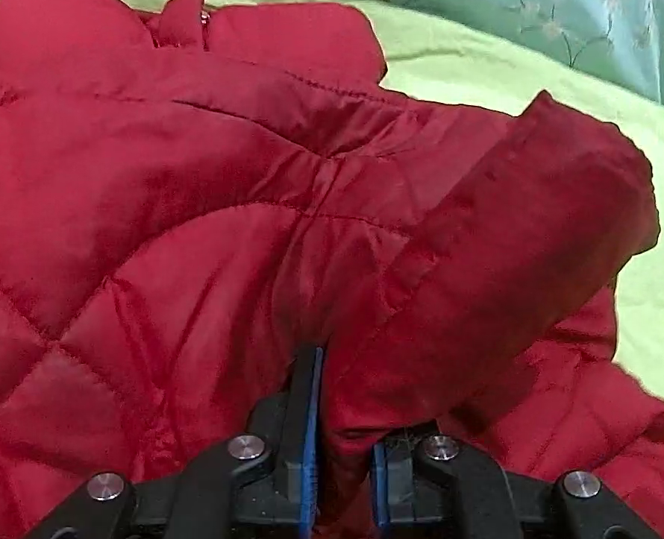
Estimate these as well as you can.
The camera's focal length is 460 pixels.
Query: Of the spot at pixel x=433, y=342 and the lime-green sheet seen at x=515, y=58, which sits deeper in the scene?
Result: the lime-green sheet seen at x=515, y=58
Query: which is deeper the red quilted jacket seen at x=82, y=229 or the spot at pixel x=333, y=165
Result: the spot at pixel x=333, y=165
Query: Quick check: how far is the lime-green sheet seen at x=515, y=58 from the red quilted jacket seen at x=82, y=229, in m?
Result: 0.414 m
Query: The spot at pixel x=500, y=276 and the spot at pixel x=169, y=424: how much farther off is the second one, in m?
Result: 0.057 m
Query: Tell me how far into the scene the spot at pixel x=213, y=388 sits, measured from the camera. I need it in m.
Result: 0.130 m
Query: depth from camera for the spot at pixel x=568, y=256
I need it in m.
Result: 0.070 m
Query: Tell me how far into the scene the spot at pixel x=605, y=7 sits, measured from the camera. I need it in m.
Result: 0.405 m
